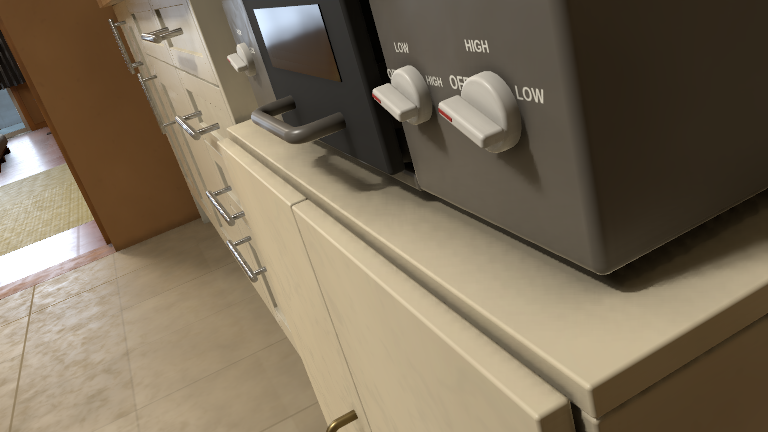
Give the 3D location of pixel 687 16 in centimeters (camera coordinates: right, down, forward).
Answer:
(11.8, -7.7, 25.2)

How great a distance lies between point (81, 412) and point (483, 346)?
1579 mm

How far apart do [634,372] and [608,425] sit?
0.022 m

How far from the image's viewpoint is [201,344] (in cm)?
173.3

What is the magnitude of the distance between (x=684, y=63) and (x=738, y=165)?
0.198 feet

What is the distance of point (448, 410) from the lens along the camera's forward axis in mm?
342

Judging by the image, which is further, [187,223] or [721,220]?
[187,223]

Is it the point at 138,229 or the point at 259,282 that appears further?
the point at 138,229

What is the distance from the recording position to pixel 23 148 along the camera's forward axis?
5.718 meters

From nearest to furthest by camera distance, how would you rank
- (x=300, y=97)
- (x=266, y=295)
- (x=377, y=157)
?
(x=377, y=157) < (x=300, y=97) < (x=266, y=295)

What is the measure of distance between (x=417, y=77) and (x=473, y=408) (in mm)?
170

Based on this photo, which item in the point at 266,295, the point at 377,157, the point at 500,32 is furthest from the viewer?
the point at 266,295

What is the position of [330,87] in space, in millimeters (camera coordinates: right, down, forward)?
(-37, -89, 449)

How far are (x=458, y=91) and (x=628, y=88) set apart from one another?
0.089 meters

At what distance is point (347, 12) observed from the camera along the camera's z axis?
1.221 feet

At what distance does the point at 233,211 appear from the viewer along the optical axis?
1.309 metres

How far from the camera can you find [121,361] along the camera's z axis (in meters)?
1.767

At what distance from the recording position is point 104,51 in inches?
93.70

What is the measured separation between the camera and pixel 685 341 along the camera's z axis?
248 mm

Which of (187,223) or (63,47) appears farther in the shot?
(187,223)

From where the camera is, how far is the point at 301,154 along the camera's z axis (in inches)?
23.96

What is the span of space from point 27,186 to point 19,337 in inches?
96.76

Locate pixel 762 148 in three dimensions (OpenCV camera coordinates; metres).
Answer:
(0.169, -0.030, 0.290)
